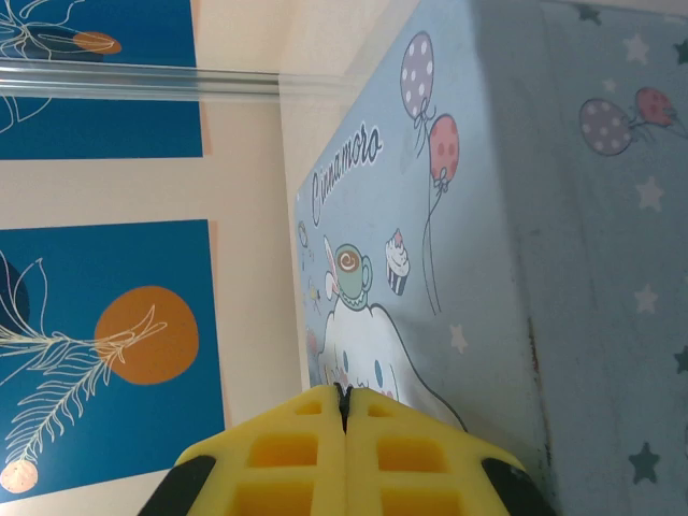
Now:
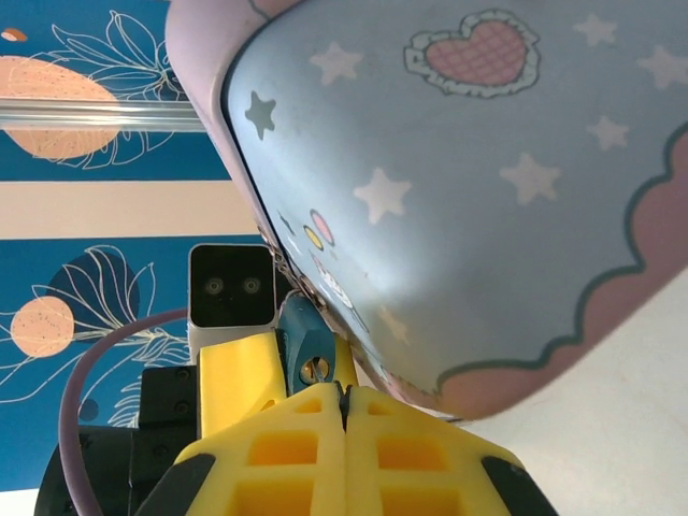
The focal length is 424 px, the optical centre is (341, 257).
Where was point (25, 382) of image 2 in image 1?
out of view
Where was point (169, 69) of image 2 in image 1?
[33, 24]
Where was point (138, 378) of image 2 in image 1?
[38, 389]
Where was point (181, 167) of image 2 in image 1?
[66, 143]
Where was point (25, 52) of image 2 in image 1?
out of view
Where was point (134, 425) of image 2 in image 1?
[40, 438]
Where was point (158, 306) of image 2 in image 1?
[54, 308]
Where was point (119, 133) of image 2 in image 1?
out of view
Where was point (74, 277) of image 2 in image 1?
out of view
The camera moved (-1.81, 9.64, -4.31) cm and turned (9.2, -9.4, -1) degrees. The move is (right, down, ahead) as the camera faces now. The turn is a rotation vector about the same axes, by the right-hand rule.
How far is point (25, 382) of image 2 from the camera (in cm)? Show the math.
Same point in image 1: out of view, so can't triangulate
Depth by eye ≈ 69.9 cm
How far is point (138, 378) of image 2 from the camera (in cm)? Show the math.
Same point in image 1: (38, 389)
Lens distortion: small
With the camera's turn undone = (38, 389) rotated by (-9.2, 9.4, 1) degrees = (116, 446)
Shift in y = 446 - 378 = 68 px
Pixels from centre = 446 - 257 = 189 px
Depth = (focal length · move down - pixels from centre · move ahead) / shift = (424 · 9.64 - 189 · (-4.31)) / 68 = (4087.36 - (-814.59)) / 68 = 4901.95 / 68 = 72.1 cm
